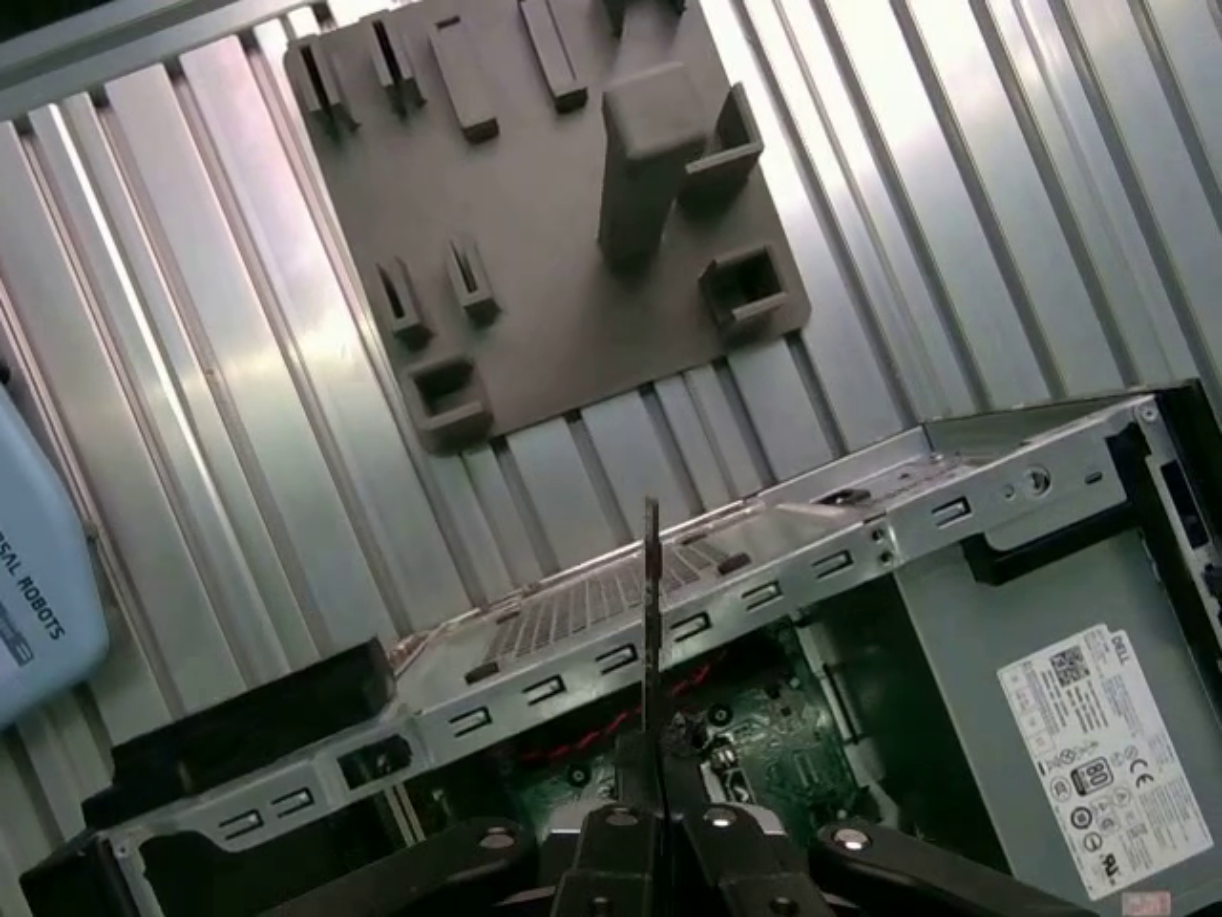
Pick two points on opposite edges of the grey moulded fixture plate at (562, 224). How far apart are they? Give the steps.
True span ≈ 20.1 cm
Opposite edges: (353, 254), (751, 114)
Span in the image = √((751 − 353)² + (254 − 114)²) = 422 px
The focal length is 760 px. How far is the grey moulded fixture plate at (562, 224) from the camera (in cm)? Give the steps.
Depth = focal length × true span / span in the image = 760 × 20.1 / 422 = 36.2 cm
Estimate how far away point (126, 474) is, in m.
0.371
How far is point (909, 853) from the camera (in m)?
0.110
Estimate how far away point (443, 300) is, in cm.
37.3
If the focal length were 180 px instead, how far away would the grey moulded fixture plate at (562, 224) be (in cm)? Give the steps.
Depth = focal length × true span / span in the image = 180 × 20.1 / 422 = 8.6 cm
